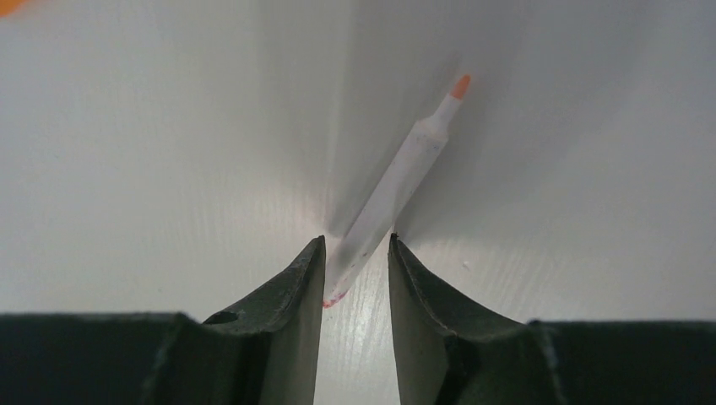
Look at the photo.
Please check if the fingers are aligned to the white pen at pixel (395,187) within 4 cm.
[a] No [b] Yes
[b] Yes
